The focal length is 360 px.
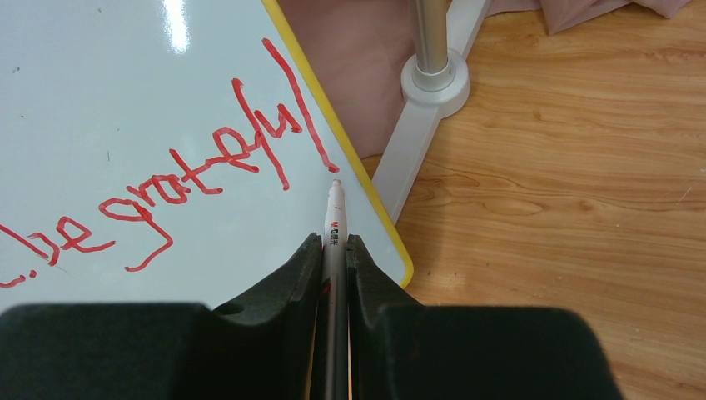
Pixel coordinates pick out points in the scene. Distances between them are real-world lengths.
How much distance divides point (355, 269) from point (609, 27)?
13.53 inches

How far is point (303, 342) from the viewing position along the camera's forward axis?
0.283 ft

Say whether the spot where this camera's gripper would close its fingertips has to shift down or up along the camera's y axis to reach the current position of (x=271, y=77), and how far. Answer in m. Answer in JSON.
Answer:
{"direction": "up", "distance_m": 0.079}

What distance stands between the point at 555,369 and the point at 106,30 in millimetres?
198

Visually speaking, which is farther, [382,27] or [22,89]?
[382,27]

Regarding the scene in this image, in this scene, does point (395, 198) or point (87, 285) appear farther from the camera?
point (395, 198)

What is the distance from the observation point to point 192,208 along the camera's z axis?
20.8cm

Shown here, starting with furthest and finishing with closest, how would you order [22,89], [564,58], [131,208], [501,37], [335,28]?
[335,28] → [501,37] → [564,58] → [131,208] → [22,89]

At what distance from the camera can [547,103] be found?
302mm

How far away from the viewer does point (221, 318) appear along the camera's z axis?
0.137 ft

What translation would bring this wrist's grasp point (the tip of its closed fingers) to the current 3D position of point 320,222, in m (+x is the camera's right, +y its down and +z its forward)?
(-0.012, -0.004, 0.076)

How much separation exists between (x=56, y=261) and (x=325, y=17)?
304mm

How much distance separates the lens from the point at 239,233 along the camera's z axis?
8.71 inches

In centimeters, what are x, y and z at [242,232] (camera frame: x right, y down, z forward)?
(-6.6, 2.1, 22.1)

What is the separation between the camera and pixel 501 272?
0.276 m

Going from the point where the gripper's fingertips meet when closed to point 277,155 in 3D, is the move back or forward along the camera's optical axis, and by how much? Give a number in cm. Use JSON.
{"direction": "forward", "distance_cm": 4.8}

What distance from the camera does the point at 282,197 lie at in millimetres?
212

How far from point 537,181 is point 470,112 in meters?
0.081

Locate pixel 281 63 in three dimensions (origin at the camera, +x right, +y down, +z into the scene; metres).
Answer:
(-0.033, -0.065, 0.173)

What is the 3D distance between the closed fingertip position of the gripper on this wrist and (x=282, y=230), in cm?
8.4

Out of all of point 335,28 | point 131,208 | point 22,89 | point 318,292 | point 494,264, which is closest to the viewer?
point 318,292

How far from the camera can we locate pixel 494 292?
0.898 feet

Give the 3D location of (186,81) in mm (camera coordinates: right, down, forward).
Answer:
(-79, -56, 172)

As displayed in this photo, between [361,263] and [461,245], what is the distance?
201 millimetres

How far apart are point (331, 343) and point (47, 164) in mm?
182

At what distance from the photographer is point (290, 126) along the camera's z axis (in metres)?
0.189

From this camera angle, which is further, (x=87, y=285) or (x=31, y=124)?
(x=87, y=285)
